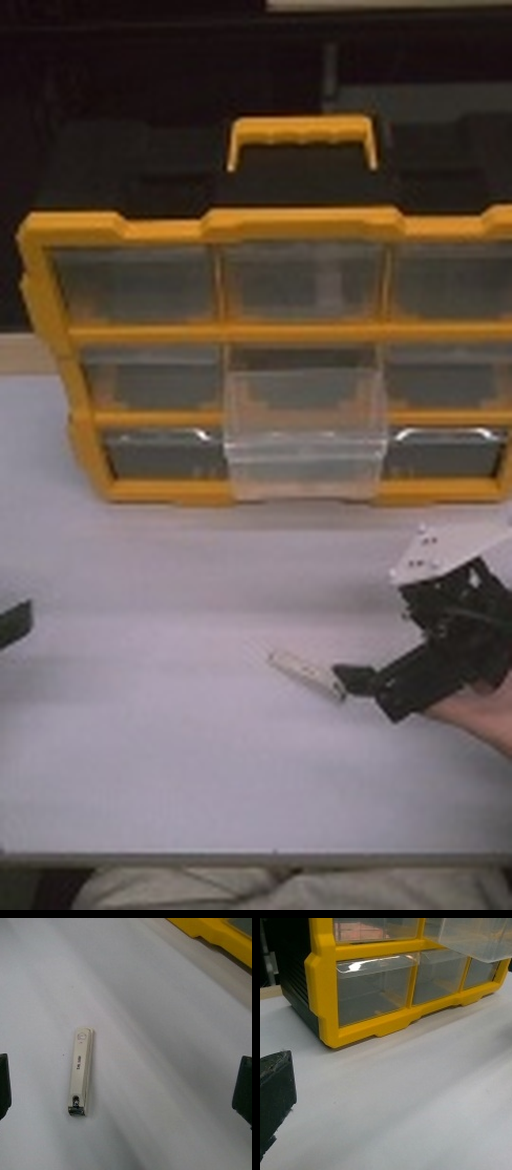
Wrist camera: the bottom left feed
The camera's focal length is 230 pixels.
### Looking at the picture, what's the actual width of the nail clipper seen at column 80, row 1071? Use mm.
13 mm.

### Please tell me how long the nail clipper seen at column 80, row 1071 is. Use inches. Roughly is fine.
3 in.

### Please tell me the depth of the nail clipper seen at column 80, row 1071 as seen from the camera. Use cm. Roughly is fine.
16 cm.

